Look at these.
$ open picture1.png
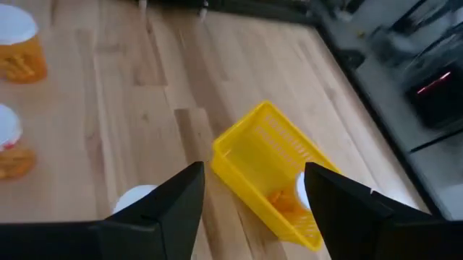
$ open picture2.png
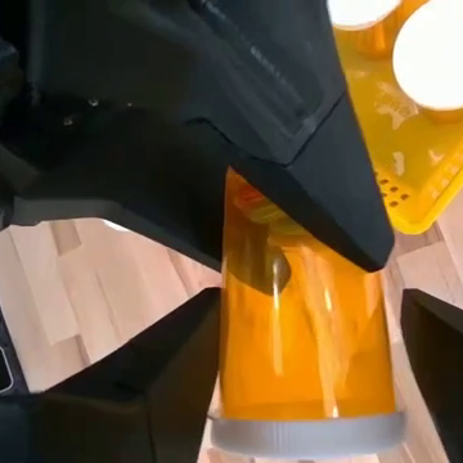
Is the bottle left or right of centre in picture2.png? right
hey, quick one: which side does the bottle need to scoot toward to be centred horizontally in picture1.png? right
